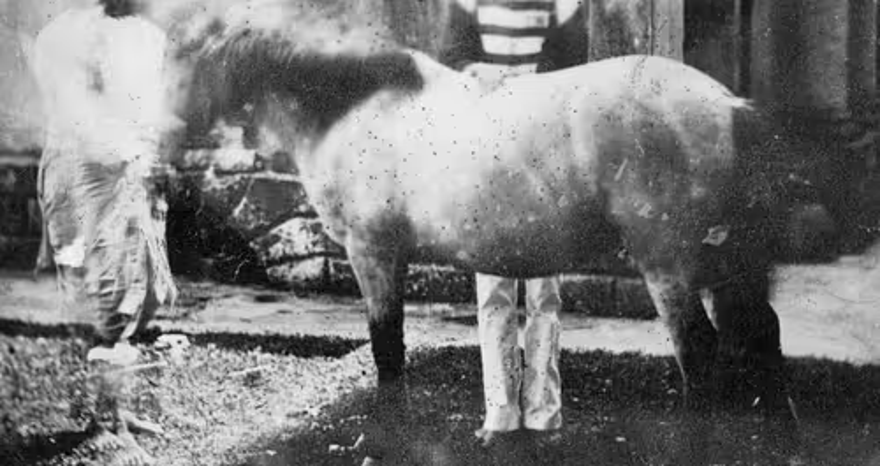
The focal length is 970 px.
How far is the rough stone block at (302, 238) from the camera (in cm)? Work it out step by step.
Opposite edges: (250, 241), (343, 255)
Actual size ≈ 32.3 cm
Apparent size = √((343 - 250)² + (255 - 241)²) = 94 px
Distance = focal length × actual size / apparent size = 970 × 32.3 / 94 = 333.3 cm
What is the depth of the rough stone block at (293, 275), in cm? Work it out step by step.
Opposite edges: (266, 274), (327, 263)
Actual size ≈ 21.4 cm
Apparent size = √((327 - 266)² + (274 - 263)²) = 62 px
Distance = focal length × actual size / apparent size = 970 × 21.4 / 62 = 334.8 cm
